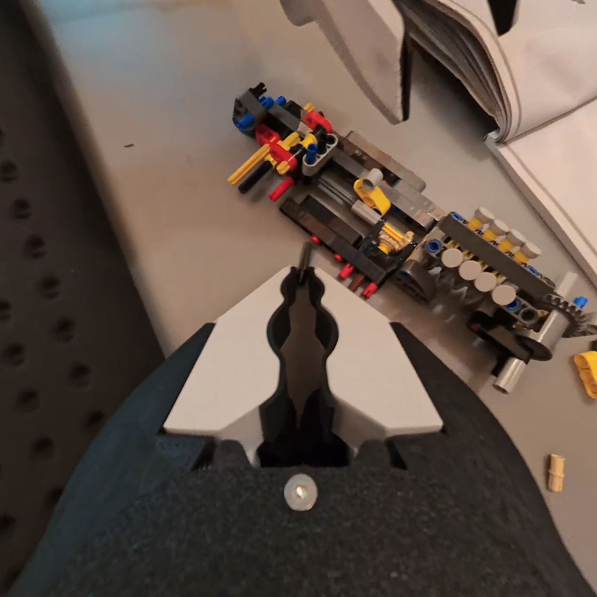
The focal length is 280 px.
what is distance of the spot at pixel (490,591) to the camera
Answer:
approx. 1.5 inches
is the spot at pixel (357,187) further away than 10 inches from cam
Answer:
no
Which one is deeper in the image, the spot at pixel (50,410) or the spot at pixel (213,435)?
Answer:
the spot at pixel (50,410)
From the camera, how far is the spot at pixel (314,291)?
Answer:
approx. 5.0 inches
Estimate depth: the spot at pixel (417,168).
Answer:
approx. 6.5 inches
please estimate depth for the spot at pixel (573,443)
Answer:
approx. 5.3 inches
